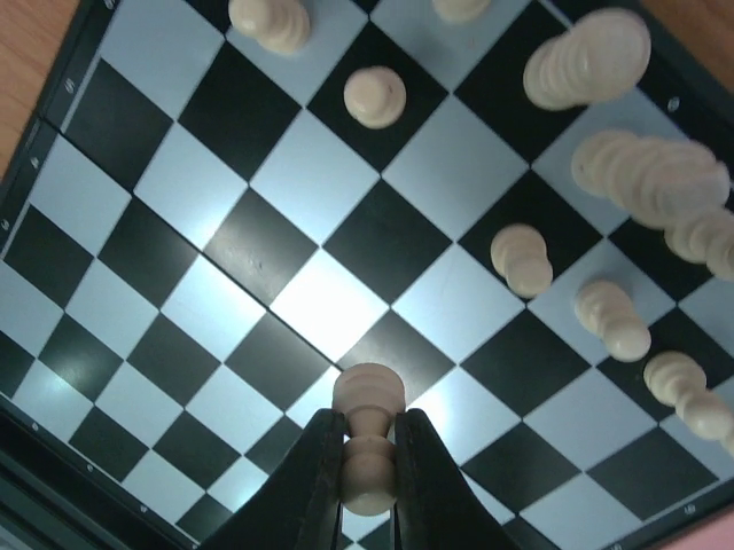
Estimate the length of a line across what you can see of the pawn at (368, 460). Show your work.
Physical size ≈ 3.0 cm
Endpoints: (368, 363), (368, 515)
Size in pixels = 515 - 363 = 152 px
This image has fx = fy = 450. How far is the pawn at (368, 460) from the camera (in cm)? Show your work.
Depth = focal length · physical size / size in pixels = 450 · 3.0 / 152 = 8.9 cm
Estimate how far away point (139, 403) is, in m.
0.19
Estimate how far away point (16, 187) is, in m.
0.17
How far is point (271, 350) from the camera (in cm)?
16.9
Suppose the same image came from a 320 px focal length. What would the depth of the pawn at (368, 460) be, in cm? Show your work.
Depth = focal length · physical size / size in pixels = 320 · 3.0 / 152 = 6.3 cm
